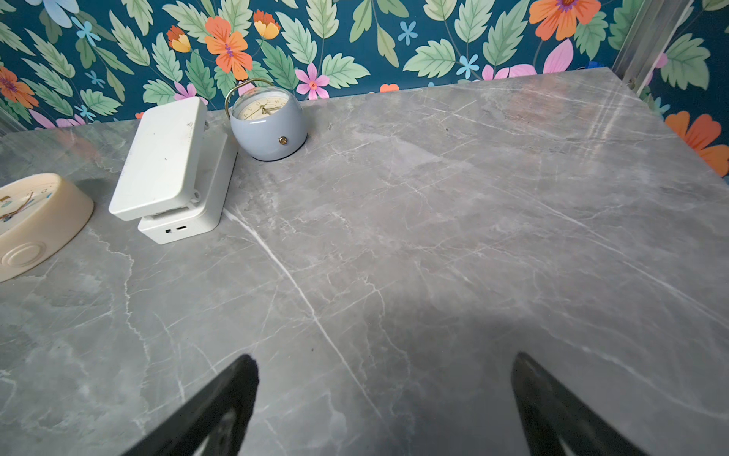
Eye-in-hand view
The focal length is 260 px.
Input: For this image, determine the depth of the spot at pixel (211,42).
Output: About 40.9cm
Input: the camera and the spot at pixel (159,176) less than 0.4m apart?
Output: Yes
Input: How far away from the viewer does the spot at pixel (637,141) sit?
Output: About 25.1cm
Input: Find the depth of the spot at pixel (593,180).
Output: About 23.0cm
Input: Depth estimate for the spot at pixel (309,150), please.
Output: About 32.8cm
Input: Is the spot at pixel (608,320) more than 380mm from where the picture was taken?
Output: No
